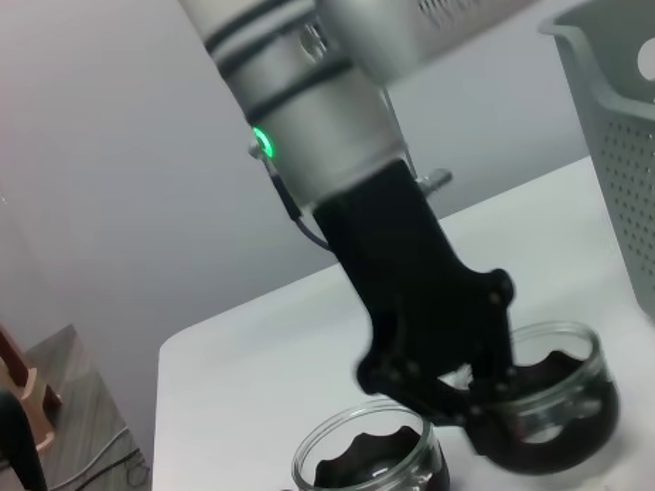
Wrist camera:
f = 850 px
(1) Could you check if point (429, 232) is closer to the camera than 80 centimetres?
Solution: yes
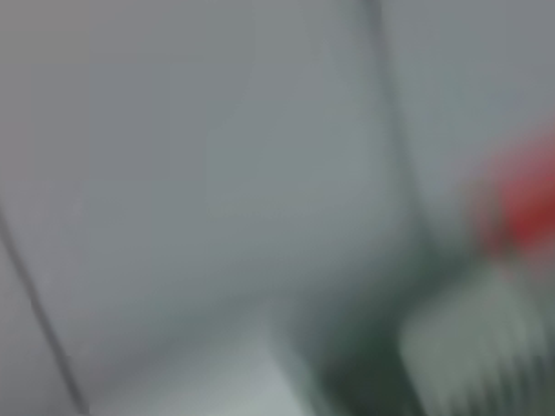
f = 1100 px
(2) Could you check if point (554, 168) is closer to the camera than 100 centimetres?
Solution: yes
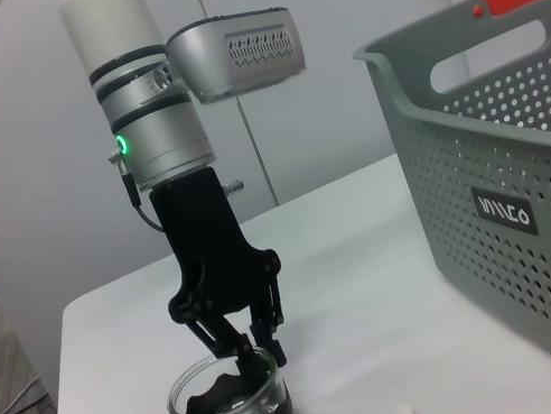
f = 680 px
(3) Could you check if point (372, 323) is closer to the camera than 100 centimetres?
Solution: yes
